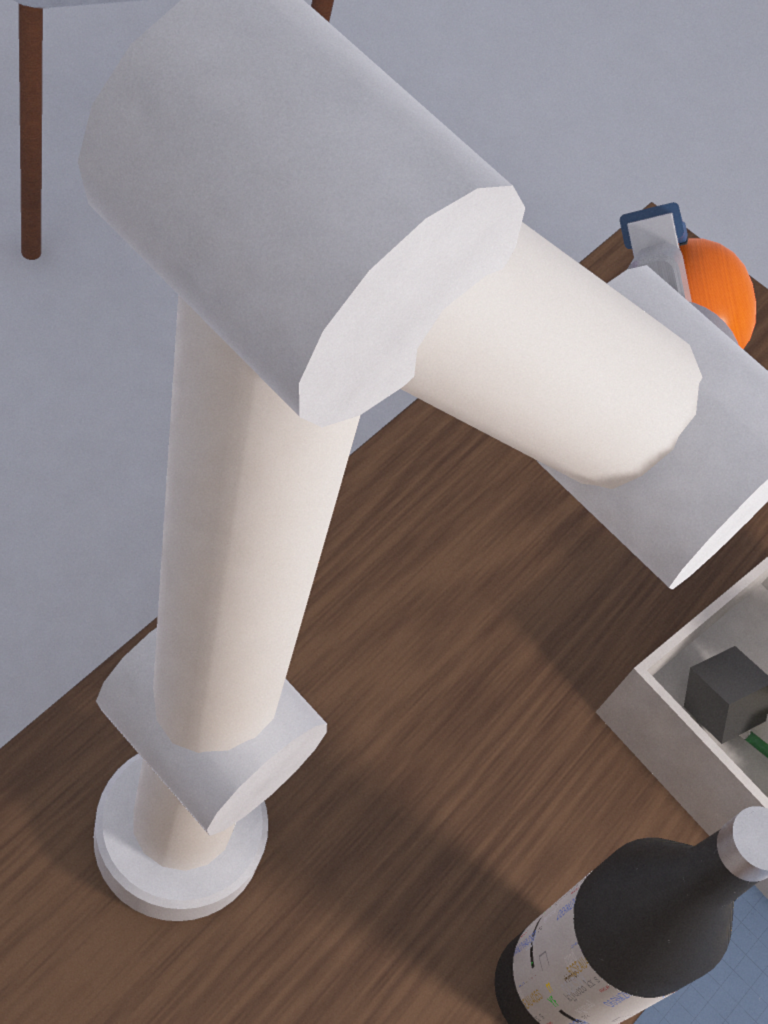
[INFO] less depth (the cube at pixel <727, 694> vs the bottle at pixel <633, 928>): the bottle
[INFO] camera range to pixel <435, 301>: 13.9 inches
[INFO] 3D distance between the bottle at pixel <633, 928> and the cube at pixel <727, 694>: 11.7 inches
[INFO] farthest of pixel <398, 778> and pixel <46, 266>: pixel <46, 266>
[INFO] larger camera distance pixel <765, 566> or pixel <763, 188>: pixel <763, 188>
